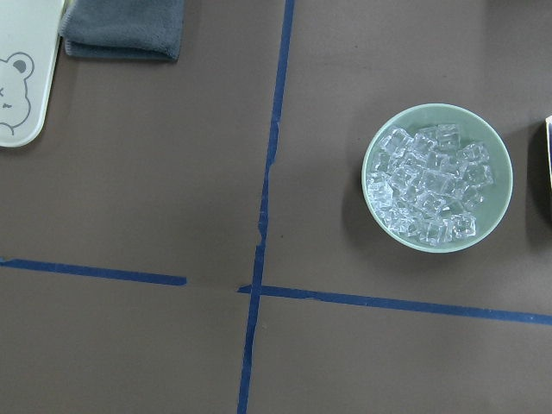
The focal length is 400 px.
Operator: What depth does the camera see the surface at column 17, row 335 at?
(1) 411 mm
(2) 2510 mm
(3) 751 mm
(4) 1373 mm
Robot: 1
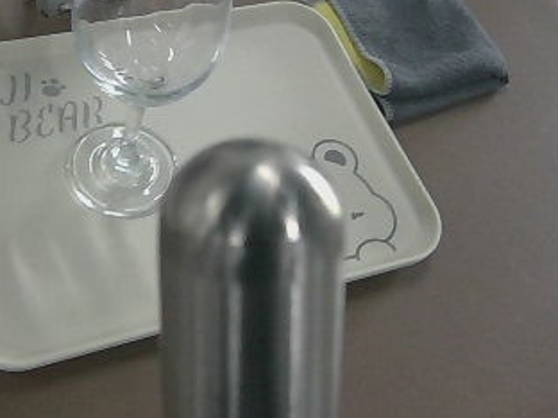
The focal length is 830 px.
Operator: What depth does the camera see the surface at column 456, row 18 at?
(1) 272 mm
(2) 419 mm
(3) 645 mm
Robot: 3
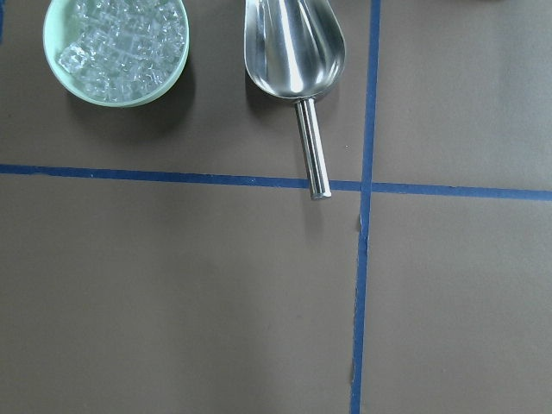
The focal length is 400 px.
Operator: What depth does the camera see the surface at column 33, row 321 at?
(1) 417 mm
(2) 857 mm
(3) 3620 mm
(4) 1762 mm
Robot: 1
